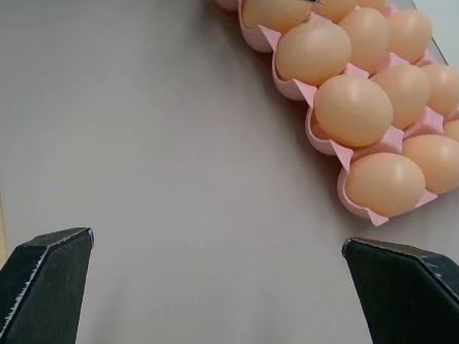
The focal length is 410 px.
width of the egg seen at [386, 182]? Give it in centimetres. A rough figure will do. 4cm
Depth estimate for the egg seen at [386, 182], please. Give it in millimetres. 232mm
